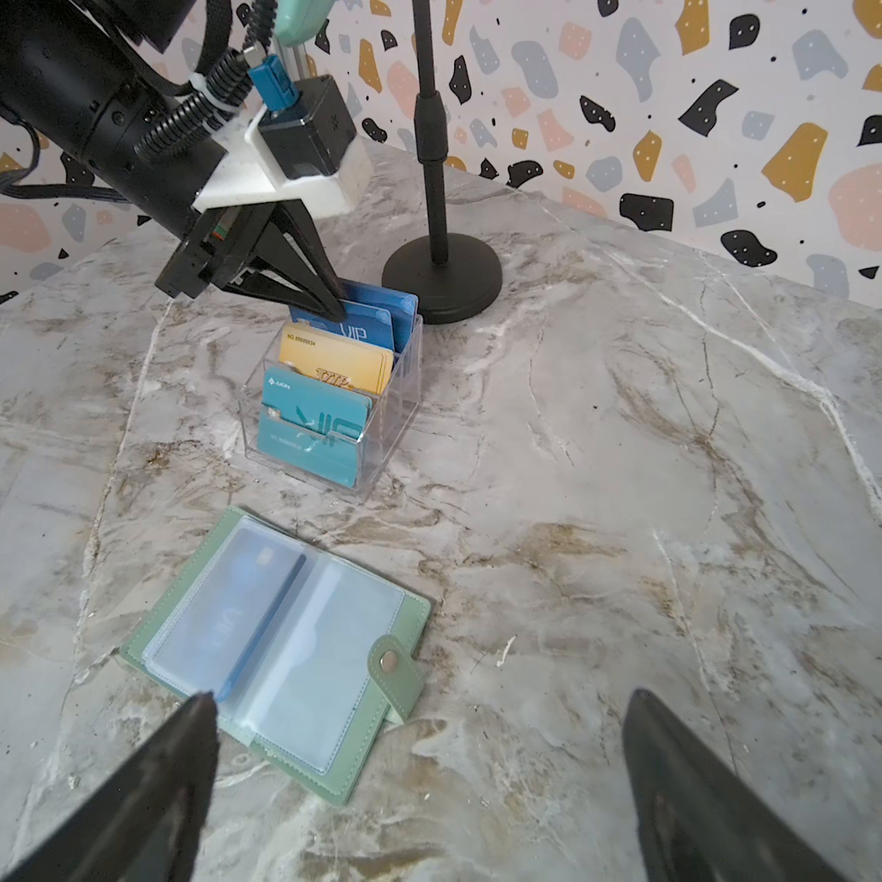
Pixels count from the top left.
**If the image were rotated by two quarter turns, would the dark blue credit card @ (x=253, y=589) sit on the right or left?**
Right

**Nudging the dark blue credit card @ (x=253, y=589) so it sits nearer the image's vertical centre line means moving it which way, left or right?**
Right

